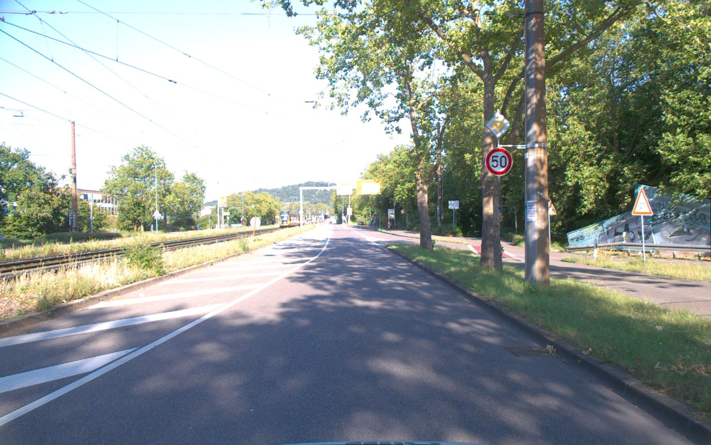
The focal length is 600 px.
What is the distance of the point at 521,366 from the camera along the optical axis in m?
6.48

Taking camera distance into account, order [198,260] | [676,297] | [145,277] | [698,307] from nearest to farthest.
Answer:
1. [698,307]
2. [676,297]
3. [145,277]
4. [198,260]

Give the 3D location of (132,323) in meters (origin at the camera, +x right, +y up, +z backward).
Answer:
(-3.41, -1.48, -8.88)

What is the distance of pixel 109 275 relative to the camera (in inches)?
497

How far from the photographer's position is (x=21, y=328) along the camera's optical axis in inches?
325

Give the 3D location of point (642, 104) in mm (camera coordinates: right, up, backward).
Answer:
(17865, 6921, -37979)

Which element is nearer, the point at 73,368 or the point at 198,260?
the point at 73,368

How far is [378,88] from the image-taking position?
26400 mm

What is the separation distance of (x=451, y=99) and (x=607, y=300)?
15.2m

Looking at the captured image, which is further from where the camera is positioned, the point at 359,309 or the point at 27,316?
the point at 359,309

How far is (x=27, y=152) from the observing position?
7934 cm

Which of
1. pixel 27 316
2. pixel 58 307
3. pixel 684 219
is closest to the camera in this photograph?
pixel 27 316

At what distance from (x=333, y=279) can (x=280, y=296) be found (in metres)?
4.08

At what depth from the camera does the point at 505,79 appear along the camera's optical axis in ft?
55.9

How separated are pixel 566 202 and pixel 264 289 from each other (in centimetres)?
3050

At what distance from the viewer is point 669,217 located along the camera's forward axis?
31868 millimetres

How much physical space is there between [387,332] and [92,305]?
18.1ft

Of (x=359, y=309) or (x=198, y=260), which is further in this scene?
(x=198, y=260)

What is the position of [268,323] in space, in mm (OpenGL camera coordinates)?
(-1391, -1500, -8972)

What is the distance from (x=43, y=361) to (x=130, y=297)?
18.1 ft

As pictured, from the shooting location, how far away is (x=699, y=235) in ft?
99.7

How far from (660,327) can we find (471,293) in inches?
172

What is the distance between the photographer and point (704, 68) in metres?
15.3
